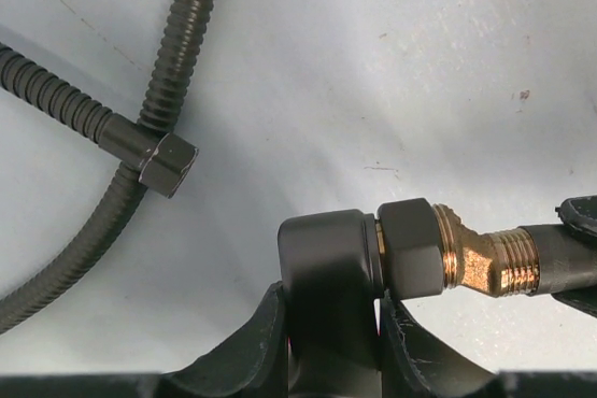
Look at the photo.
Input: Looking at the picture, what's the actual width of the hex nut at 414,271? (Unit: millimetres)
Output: 15 mm
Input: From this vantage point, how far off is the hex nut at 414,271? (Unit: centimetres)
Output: 11.4 cm
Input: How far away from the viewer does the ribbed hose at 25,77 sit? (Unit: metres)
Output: 0.142 m
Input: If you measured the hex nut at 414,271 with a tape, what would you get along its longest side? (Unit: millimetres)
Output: 27 mm
